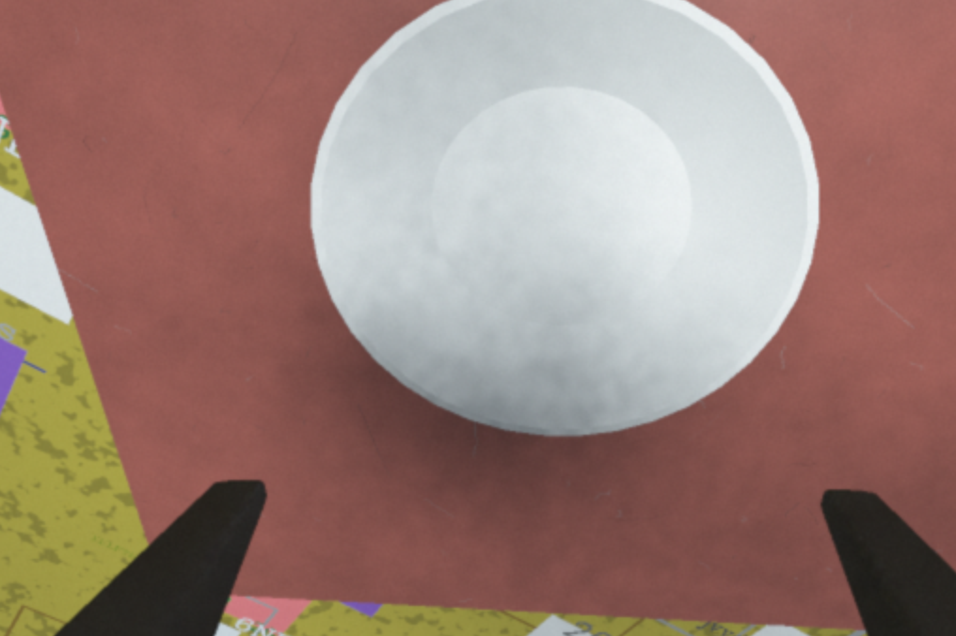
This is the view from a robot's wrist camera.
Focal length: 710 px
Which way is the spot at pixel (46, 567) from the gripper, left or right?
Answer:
left
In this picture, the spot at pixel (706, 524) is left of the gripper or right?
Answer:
right
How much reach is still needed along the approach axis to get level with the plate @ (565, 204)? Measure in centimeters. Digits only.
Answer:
13.6
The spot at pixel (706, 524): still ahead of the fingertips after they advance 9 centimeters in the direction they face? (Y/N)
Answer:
Y
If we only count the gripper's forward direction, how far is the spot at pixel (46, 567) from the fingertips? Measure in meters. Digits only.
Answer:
0.145
